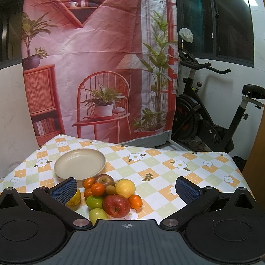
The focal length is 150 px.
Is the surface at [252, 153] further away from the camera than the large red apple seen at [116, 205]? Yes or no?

yes

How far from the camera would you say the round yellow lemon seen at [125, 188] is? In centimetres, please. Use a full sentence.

Measured from the camera, the round yellow lemon seen at [125, 188] is 39.0 cm away.

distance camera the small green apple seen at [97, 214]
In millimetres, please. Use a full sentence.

The distance between the lens and the small green apple seen at [97, 214] is 314 mm.

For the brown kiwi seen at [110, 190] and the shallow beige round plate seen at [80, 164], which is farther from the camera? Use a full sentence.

Seen from the camera, of the brown kiwi seen at [110, 190] and the shallow beige round plate seen at [80, 164] the further one is the shallow beige round plate.

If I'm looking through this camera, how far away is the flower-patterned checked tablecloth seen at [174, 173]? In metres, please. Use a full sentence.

The z-distance from the camera to the flower-patterned checked tablecloth seen at [174, 173] is 0.517 m.

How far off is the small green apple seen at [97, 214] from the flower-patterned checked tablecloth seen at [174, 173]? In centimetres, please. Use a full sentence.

The estimated distance from the small green apple seen at [97, 214] to the flower-patterned checked tablecloth seen at [174, 173] is 31.1 cm.

